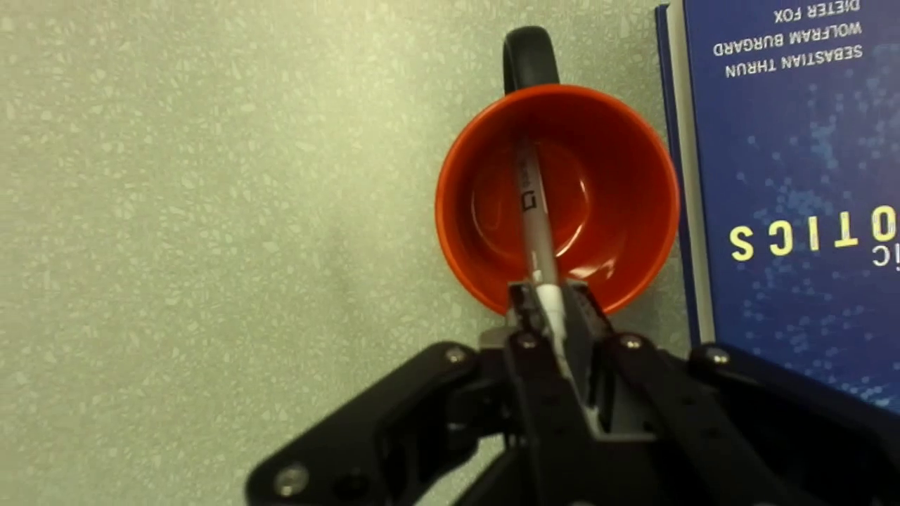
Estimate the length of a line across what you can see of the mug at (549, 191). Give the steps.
True size ≈ 8.5 cm
Edge pixels: (464, 287), (627, 106)
Size in the image = √((627 - 464)² + (287 - 106)²) = 244 px
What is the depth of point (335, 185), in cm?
27.5
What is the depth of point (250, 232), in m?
0.280
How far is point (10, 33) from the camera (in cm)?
27.1
